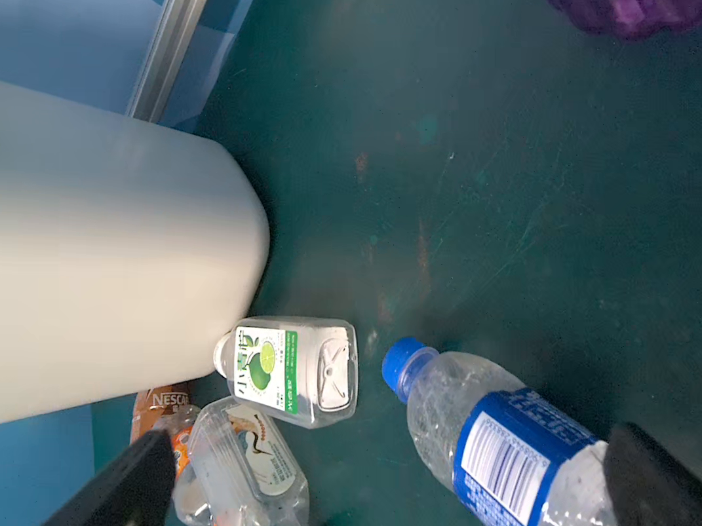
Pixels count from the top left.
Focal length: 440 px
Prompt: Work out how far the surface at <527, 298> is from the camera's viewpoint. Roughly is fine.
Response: 23 centimeters

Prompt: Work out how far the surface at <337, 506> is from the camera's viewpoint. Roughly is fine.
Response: 35 centimeters

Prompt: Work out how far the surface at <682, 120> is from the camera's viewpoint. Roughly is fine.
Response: 17 centimeters

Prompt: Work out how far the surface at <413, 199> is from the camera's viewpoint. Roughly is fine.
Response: 29 centimeters

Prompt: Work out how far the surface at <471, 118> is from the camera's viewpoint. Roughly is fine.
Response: 26 centimeters

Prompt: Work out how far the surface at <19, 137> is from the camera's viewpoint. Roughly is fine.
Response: 32 centimeters

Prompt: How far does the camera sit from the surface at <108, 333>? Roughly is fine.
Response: 37 centimeters

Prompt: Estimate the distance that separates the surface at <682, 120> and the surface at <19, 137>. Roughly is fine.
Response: 40 centimeters

